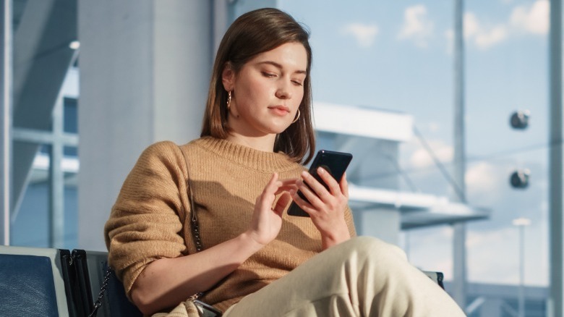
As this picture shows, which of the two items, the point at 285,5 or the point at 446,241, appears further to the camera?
the point at 285,5

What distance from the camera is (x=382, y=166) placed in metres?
4.56

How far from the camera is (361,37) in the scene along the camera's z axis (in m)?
4.62

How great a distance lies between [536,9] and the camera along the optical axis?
394 cm

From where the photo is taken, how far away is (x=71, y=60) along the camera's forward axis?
5.83 metres

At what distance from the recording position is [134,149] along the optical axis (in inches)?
202

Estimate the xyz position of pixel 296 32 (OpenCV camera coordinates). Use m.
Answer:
(0.04, -0.32, 2.20)

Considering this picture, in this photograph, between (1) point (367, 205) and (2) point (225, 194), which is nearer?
(2) point (225, 194)

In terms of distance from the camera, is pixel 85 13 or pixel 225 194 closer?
pixel 225 194

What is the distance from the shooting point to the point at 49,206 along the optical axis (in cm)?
571

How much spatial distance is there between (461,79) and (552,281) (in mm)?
1051

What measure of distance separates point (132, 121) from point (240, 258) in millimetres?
3465

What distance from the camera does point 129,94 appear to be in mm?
5277

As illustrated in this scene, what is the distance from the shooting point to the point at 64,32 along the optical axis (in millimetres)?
5840

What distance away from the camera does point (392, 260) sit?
1.45 m

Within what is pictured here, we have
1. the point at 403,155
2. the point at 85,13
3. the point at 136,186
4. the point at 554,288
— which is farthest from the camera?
the point at 85,13

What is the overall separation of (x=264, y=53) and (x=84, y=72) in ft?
12.0

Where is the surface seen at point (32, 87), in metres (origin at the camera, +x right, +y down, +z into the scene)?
(-1.67, -0.47, 5.83)

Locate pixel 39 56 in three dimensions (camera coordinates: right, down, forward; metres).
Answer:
(-1.62, -0.68, 5.84)

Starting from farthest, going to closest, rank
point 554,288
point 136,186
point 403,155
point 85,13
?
point 85,13
point 403,155
point 554,288
point 136,186

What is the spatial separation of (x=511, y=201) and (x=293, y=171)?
1.94m

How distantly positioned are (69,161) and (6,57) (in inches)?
33.9

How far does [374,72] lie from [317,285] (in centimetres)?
316
